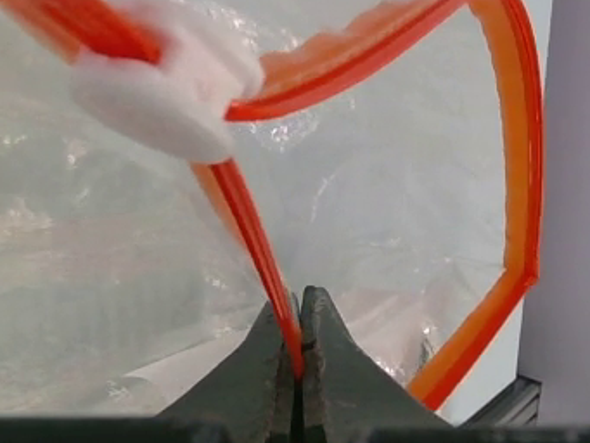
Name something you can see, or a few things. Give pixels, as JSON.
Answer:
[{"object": "red-orange zip strip", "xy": [525, 147]}, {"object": "white slider", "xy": [163, 87]}]

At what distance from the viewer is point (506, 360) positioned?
80.9cm

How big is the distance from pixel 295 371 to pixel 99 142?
9.07 inches

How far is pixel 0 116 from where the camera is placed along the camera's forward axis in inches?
10.87

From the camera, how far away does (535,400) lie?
2.965 feet

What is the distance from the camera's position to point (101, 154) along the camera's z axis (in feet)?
1.013

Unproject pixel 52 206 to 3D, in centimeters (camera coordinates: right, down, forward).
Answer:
(-10.8, -0.7, 30.2)

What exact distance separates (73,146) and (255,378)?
0.758 ft

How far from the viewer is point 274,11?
1.285ft

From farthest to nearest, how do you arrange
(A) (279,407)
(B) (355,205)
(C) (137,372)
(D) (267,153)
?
(B) (355,205), (D) (267,153), (C) (137,372), (A) (279,407)

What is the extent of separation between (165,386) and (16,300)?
93 millimetres

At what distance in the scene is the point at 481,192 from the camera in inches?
24.09

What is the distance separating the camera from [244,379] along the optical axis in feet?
0.309

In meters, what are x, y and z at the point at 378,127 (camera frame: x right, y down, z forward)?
(0.059, -0.068, 0.485)

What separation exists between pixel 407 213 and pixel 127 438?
1.655 ft

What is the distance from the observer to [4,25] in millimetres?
269

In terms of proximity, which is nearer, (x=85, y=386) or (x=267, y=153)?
(x=85, y=386)

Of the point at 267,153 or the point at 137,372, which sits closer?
the point at 137,372
